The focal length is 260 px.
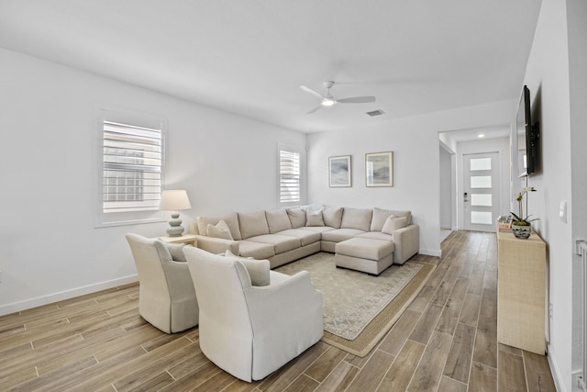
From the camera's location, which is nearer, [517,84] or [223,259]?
[223,259]

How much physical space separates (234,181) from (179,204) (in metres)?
1.51

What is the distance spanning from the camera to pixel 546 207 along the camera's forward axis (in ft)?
6.84

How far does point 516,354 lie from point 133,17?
4262 millimetres

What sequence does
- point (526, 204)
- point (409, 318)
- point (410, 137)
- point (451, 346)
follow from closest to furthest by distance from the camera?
point (451, 346) → point (409, 318) → point (526, 204) → point (410, 137)

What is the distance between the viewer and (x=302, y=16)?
7.25 feet

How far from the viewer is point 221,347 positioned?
1902 mm

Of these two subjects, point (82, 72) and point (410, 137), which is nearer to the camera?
point (82, 72)

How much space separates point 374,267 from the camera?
12.6 ft

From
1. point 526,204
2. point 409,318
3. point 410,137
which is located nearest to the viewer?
point 409,318

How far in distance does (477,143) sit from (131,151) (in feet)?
28.7

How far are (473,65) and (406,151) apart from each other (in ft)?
7.60

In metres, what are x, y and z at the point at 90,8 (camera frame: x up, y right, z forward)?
(1.54, -1.68, 2.11)

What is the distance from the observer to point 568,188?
1479 millimetres

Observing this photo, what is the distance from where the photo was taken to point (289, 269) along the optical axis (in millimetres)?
4250

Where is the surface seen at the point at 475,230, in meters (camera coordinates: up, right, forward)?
(-1.03, 5.39, 7.57)

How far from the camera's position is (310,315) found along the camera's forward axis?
7.00 ft

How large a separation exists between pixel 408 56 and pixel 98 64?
3617 mm

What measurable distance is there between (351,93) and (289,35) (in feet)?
5.70

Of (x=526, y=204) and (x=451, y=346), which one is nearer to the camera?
(x=451, y=346)

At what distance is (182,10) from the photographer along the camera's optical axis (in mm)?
2135

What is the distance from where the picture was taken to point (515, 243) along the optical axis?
2143mm

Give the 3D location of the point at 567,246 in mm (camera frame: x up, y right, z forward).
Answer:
(-295, 1603, 1499)
